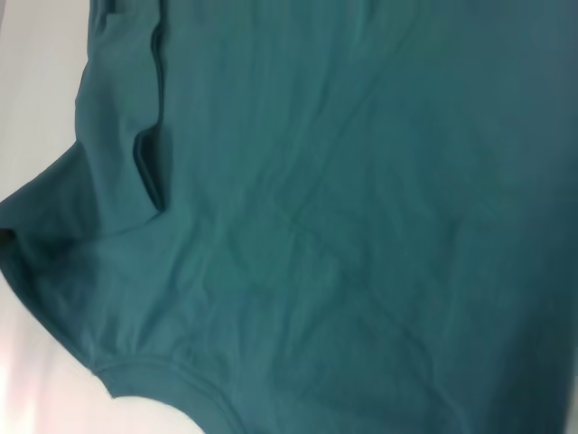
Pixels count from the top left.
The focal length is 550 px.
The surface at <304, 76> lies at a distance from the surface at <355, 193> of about 80 mm.
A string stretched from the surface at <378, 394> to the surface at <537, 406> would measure 68 mm.
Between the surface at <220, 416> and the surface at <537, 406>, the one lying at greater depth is the surface at <220, 416>.
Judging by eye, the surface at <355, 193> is 268 mm from the camera.
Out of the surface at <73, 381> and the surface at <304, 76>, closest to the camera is the surface at <304, 76>.
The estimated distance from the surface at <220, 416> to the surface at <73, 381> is 196 mm.
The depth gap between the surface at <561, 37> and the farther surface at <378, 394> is 35 mm.
